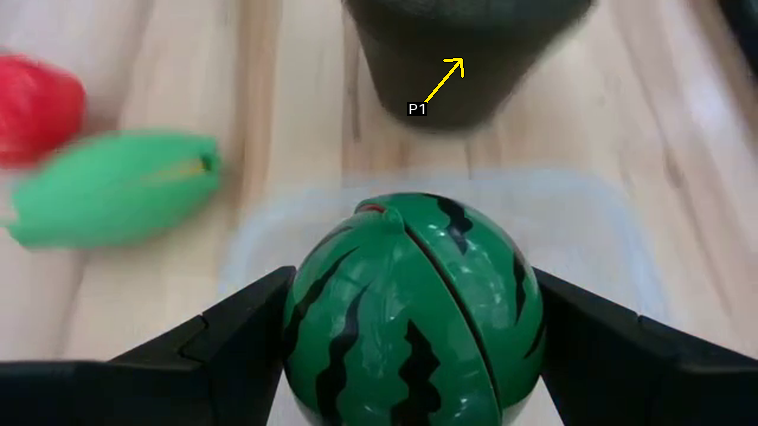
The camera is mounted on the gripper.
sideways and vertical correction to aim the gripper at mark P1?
Right: 2.2 centimetres and up: 6.0 centimetres
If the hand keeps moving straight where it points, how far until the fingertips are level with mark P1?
Approx. 6.4 centimetres
